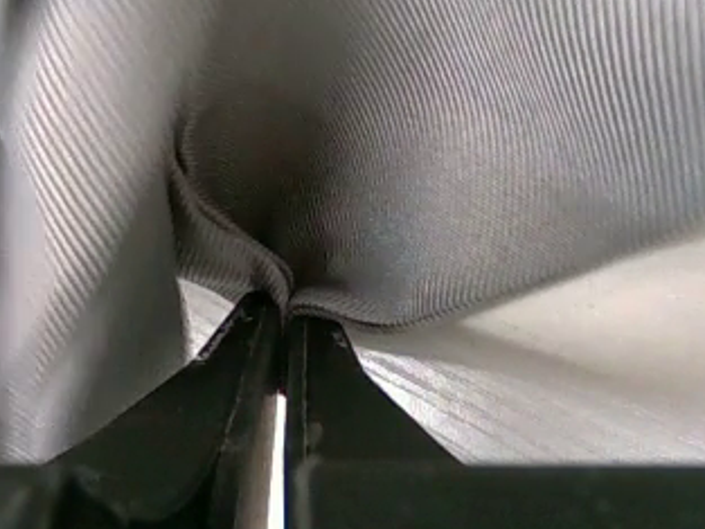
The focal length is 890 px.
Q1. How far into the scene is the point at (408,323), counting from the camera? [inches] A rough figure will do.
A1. 5 inches

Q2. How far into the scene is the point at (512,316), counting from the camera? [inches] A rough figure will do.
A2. 5 inches

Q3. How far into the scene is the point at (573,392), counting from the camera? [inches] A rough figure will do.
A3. 5 inches

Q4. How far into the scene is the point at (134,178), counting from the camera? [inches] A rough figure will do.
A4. 5 inches

